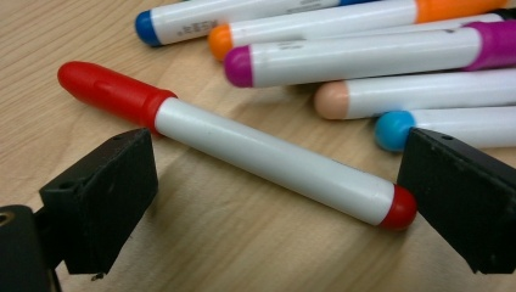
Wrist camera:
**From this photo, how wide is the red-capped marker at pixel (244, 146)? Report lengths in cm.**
1.3 centimeters

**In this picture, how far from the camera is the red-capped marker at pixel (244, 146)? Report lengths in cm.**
8.7 centimeters

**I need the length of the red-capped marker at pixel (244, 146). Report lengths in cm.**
12.6 centimeters

